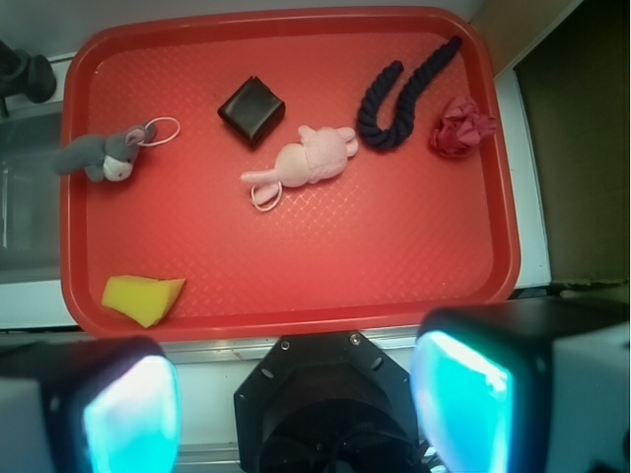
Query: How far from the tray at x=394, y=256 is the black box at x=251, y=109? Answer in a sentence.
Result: The direct distance between the black box at x=251, y=109 and the tray at x=394, y=256 works out to 18.3 centimeters.
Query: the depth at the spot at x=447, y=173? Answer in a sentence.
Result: The depth of the spot at x=447, y=173 is 30.5 centimeters.
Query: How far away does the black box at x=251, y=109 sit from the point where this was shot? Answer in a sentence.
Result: The distance from the camera to the black box at x=251, y=109 is 28.2 centimeters.
